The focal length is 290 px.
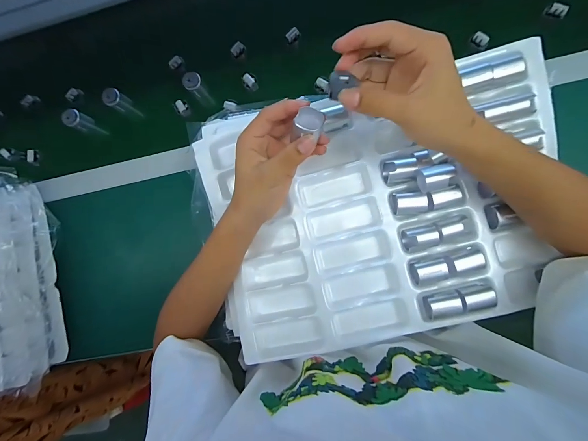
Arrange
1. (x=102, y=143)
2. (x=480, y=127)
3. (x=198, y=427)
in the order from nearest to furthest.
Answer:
(x=480, y=127)
(x=198, y=427)
(x=102, y=143)

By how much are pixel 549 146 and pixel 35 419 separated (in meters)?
0.99

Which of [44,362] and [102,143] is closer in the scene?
[44,362]

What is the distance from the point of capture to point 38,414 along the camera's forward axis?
57.7 cm

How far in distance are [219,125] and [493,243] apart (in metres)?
0.40

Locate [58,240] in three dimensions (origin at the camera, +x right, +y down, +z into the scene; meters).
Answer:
(-0.430, 0.037, 0.524)

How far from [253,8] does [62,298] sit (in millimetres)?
789

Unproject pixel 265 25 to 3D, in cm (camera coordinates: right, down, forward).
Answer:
(-7.8, -52.8, 77.4)

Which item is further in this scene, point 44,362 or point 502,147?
point 44,362

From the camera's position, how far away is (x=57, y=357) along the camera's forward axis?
49.5 cm

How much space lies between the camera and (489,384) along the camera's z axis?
25.3cm

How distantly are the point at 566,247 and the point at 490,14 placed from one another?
21.97 inches

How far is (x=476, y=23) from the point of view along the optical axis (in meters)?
0.64

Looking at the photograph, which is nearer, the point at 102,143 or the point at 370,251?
the point at 370,251

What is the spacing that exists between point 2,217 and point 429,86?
63.5 cm

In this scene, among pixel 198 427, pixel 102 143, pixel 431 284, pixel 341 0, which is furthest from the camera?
pixel 341 0

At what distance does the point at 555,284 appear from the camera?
309 millimetres

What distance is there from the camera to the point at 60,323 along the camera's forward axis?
0.51 meters

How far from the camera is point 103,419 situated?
0.78m

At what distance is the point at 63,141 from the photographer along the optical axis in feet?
1.87

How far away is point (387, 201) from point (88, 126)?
559mm

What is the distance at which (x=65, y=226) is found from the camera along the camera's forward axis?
0.53 metres

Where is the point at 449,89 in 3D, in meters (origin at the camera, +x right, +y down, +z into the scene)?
(0.135, -0.114, 0.249)
